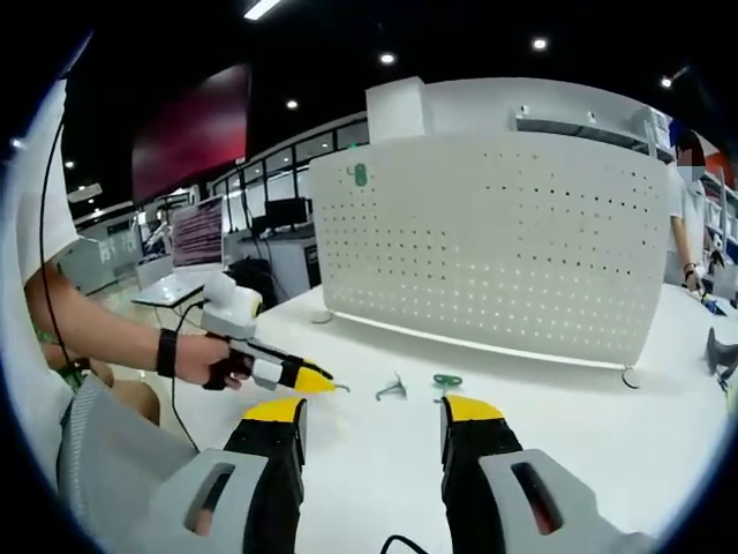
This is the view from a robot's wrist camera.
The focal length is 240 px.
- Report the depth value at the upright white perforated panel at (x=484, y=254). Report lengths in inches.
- Looks like 14.1 in.
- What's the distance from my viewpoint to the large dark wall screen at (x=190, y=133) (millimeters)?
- I'd estimate 473 mm.
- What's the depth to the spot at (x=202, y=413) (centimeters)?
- 27.3 cm, roughly.
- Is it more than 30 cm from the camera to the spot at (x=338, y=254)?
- yes
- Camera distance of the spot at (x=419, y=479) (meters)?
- The camera is 0.194 m from the spot at (x=419, y=479).
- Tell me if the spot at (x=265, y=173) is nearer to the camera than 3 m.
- no
